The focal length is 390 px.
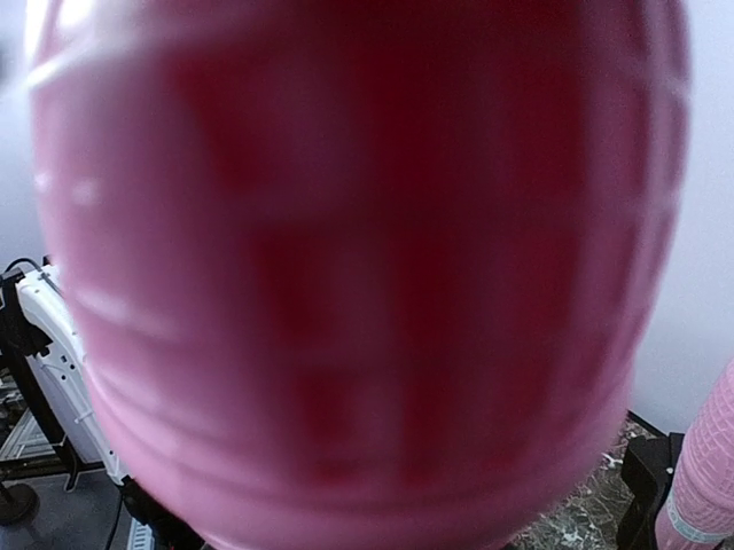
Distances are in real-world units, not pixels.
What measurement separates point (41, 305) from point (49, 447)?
0.63m

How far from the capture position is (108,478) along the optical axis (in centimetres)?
57.3

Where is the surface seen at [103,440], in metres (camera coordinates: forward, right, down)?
(0.379, -0.306, 0.199)

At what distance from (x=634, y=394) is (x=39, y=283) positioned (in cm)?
87.4

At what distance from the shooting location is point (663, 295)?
1.544 ft

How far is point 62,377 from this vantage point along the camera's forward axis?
0.37m

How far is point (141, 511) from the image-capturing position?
1.330ft

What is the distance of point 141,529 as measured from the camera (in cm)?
46.1

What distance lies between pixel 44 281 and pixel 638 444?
0.51 m

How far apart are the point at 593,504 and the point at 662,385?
9.20 inches

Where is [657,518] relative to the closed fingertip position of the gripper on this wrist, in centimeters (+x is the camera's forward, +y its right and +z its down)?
(1.8, 13.0, 5.3)

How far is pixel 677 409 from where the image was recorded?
457 millimetres

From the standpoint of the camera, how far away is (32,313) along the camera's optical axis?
31.5cm

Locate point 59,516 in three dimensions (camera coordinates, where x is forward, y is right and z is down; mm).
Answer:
(470, -533, 431)

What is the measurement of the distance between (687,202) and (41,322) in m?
0.79

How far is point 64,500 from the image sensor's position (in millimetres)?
509

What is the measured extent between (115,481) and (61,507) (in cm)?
30.2

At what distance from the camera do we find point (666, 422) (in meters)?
0.48

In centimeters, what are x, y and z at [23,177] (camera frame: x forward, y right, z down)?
(45.8, -53.4, -15.8)
